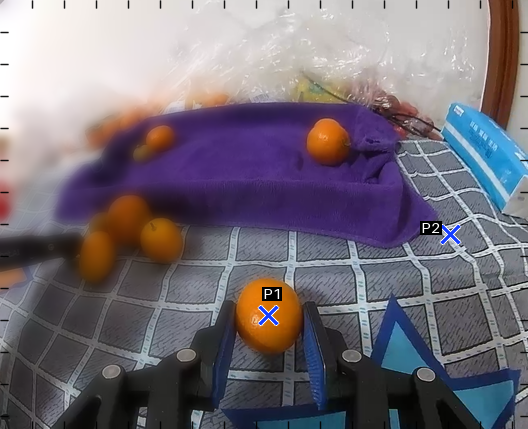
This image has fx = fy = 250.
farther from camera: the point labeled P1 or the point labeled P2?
the point labeled P2
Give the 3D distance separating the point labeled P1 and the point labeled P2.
16.4 centimetres
